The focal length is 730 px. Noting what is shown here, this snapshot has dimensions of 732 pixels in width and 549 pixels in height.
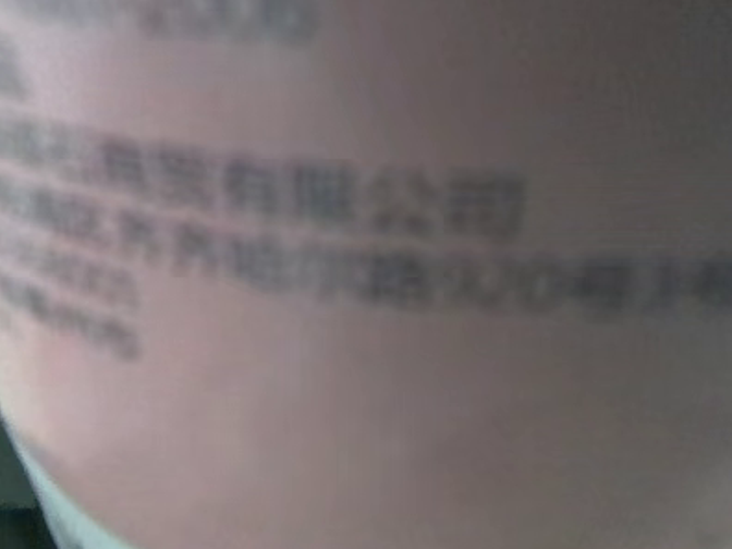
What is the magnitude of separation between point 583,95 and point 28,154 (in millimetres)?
40

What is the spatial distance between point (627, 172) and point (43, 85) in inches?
1.61

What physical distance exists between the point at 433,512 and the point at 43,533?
0.038 meters

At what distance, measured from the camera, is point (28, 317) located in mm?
60

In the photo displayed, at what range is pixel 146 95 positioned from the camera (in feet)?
0.158

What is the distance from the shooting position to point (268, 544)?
0.060m

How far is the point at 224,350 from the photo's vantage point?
2.13 inches

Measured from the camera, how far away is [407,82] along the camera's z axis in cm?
4.6

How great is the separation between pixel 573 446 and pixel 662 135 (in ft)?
0.077

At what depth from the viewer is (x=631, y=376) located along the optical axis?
5.4 centimetres

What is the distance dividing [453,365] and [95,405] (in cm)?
3.0

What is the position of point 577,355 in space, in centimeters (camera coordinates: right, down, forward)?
(1.5, 0.6, 5.3)

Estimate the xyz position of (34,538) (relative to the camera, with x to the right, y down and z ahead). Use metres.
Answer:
(-0.031, 0.025, 0.067)

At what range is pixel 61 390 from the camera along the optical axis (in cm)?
6.1

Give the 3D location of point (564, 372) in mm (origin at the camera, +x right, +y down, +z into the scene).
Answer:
(14, 7, 53)

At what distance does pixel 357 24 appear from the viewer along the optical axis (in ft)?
0.146

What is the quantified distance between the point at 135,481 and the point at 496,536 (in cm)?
3.0

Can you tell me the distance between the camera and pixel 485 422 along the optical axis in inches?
2.14
